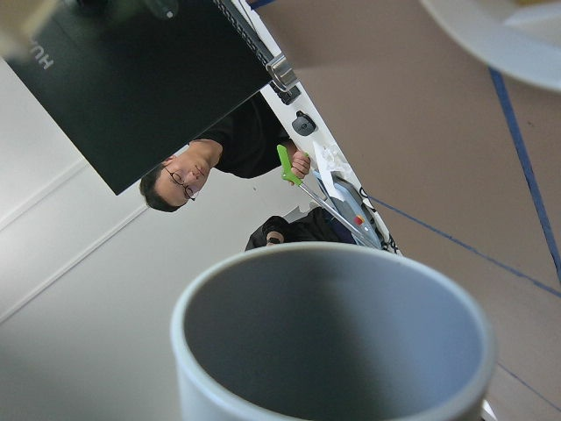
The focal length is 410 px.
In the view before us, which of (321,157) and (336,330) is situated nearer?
(336,330)

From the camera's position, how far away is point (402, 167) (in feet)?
1.88

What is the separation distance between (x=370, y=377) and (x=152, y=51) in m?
0.63

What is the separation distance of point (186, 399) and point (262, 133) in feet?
4.88

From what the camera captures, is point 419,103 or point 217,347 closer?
point 217,347

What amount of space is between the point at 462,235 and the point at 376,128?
0.630ft

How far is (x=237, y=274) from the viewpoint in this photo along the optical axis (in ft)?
0.44

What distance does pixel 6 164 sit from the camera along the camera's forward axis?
2.23 meters

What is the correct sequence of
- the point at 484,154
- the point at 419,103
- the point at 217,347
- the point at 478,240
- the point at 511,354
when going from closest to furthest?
the point at 217,347
the point at 484,154
the point at 419,103
the point at 478,240
the point at 511,354

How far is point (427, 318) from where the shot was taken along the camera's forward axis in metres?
0.13

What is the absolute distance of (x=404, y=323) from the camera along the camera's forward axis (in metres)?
0.14

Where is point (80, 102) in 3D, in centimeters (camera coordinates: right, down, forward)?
(-30.8, -16.4, 62.0)

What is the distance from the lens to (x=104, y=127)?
62.4 centimetres

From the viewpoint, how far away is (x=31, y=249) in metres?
2.38

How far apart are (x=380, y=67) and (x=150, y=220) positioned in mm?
2346

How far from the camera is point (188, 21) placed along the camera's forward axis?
65.5cm

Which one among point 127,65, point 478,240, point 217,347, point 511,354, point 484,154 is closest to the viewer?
point 217,347

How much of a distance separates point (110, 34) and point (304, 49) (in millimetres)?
310

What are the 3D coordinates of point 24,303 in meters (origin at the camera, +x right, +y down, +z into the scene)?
(-1.561, 0.574, 2.448)

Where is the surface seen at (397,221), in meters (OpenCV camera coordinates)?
(0.218, 0.023, 0.763)

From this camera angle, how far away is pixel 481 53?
120mm

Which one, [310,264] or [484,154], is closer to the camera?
[310,264]

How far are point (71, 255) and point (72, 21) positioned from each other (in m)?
2.16
